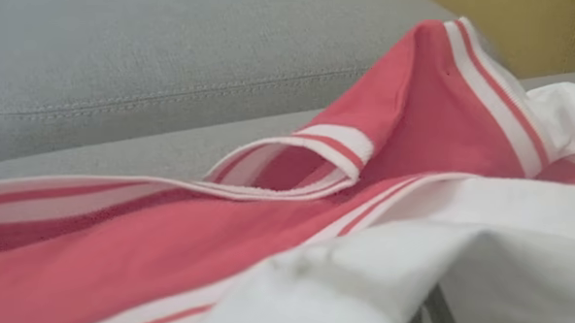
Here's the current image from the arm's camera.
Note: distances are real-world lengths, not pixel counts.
What distance is there between the spot at (45, 102) and the spot at (368, 12)? Round it. 13 inches
Which has more distance from the camera: the spot at (86, 194) or the spot at (45, 102)? The spot at (45, 102)
Depth reading at the spot at (368, 12)? Round it. 22 inches
Camera distance of the spot at (28, 11)? Round it. 23 inches
Please report the distance between the lens and the spot at (487, 167). Round it. 7 inches
What is the distance between the spot at (86, 194) and the spot at (217, 152), measured point to point? Round it. 5 inches
